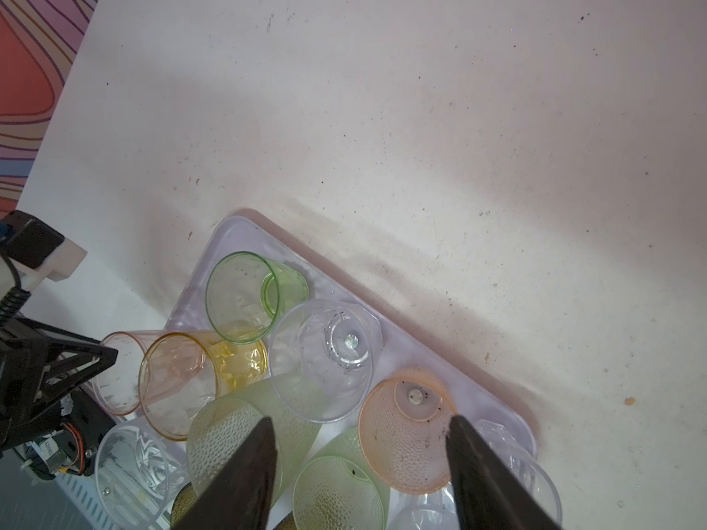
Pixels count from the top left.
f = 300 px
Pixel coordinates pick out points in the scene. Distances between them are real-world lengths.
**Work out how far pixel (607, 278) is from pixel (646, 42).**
19.8 cm

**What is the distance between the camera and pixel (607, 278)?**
25.1 cm

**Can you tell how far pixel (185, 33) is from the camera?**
40.0 cm

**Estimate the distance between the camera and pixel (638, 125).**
25.3 cm

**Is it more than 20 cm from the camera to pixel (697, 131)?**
Yep

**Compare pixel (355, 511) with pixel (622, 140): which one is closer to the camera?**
Pixel (355, 511)

